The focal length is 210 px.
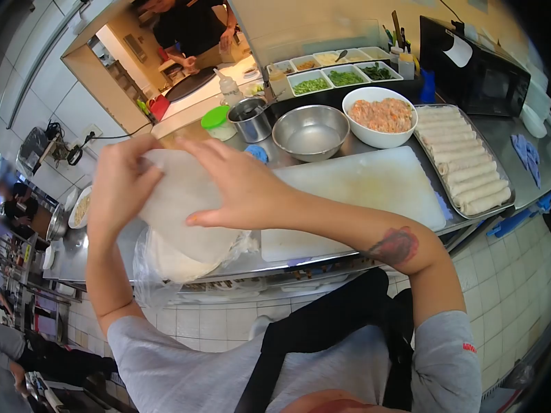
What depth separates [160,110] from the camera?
95.8 cm

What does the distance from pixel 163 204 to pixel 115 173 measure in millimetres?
84

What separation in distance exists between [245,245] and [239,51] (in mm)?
1336

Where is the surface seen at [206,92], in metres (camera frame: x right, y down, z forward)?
(-0.369, -0.641, 1.019)

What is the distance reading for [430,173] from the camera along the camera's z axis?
376mm

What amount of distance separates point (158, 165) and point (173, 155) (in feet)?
0.07

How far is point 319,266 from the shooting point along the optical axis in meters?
0.48

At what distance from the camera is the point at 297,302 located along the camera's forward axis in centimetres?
112.6

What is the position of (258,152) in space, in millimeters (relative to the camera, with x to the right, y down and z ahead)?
(-40, -134, 517)

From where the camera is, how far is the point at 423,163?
0.39 metres

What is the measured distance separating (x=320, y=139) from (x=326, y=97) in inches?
8.91

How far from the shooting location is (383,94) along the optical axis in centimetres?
45.1

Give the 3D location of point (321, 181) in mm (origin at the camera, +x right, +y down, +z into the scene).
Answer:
(95, -52, 431)

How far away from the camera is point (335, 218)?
223 mm

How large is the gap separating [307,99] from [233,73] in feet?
2.07

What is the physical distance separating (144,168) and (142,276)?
0.36 meters

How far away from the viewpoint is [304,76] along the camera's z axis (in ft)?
1.86

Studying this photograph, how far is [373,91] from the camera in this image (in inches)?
17.90
